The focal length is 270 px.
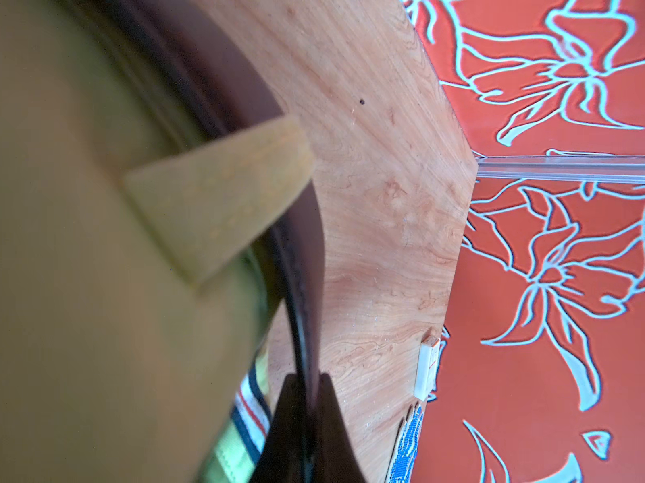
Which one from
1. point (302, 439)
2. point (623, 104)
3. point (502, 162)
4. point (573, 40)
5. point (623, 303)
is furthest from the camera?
point (502, 162)

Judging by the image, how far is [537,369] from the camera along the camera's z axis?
556mm

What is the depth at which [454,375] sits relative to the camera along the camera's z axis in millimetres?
635

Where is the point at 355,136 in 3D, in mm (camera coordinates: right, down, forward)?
(28, -86, 237)

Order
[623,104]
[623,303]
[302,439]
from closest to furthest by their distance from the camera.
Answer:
[302,439], [623,104], [623,303]

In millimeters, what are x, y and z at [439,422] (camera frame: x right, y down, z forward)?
(259, 378, 638)

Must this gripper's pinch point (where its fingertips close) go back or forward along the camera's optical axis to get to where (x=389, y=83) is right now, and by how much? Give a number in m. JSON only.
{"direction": "forward", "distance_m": 0.171}

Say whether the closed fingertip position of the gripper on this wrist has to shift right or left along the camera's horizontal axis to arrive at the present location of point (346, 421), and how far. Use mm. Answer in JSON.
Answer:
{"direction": "right", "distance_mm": 33}

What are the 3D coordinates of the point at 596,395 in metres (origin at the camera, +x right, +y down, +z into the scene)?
(0.469, 0.248, 0.509)

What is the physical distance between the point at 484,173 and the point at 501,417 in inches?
18.92

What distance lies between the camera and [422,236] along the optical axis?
0.408m

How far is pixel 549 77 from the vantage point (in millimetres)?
364

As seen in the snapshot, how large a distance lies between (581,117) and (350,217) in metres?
0.427

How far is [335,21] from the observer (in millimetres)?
194

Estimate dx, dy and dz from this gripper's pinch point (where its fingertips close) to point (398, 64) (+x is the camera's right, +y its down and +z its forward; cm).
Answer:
(8.1, -21.4, 17.6)

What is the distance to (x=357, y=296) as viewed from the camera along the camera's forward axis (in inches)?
11.29

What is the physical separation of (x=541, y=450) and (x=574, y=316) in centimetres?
23.9

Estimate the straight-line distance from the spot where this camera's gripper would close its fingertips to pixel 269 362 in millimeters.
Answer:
111

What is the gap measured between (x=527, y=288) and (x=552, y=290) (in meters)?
0.038

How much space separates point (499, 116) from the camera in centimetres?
46.6

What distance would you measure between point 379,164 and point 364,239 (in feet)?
0.239

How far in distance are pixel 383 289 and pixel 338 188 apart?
15.5 centimetres

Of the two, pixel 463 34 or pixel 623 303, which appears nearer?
pixel 463 34

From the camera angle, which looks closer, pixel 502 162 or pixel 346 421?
pixel 346 421

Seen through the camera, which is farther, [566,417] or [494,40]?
[566,417]

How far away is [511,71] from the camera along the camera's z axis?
363mm

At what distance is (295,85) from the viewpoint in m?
0.175
